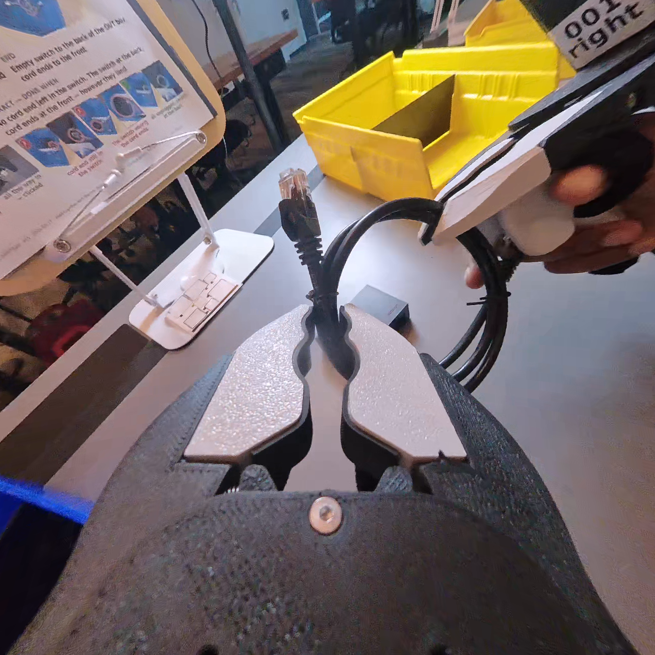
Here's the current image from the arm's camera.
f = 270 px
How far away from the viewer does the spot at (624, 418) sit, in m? 0.187 meters
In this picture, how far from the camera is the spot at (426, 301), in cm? 28.9 centimeters
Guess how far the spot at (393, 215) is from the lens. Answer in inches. 5.5 inches
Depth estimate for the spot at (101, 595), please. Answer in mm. 41 millimeters
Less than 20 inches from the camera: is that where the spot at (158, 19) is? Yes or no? yes
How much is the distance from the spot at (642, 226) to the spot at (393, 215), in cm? 14.7 centimeters
